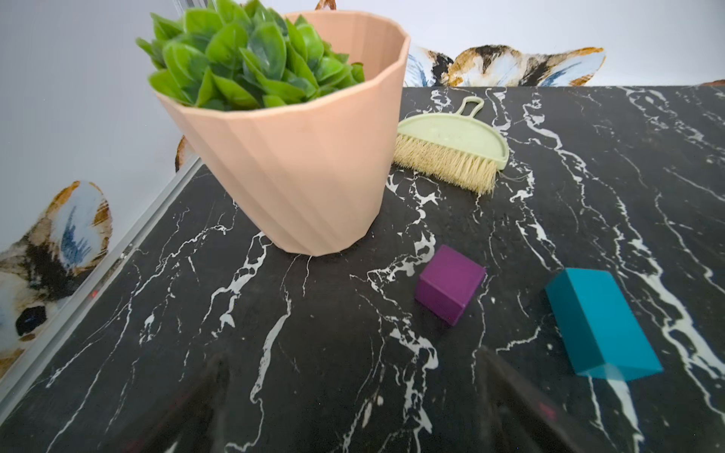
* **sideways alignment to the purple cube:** right: 0.05 metres
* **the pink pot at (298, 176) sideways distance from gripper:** left: 0.03 metres
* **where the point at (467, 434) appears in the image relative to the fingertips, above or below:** below
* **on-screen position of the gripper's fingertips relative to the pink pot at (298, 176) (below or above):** below
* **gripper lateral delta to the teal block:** right: 0.13 metres
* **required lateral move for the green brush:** right
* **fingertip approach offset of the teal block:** 0.03 metres
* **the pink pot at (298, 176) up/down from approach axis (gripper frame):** up: 0.05 metres
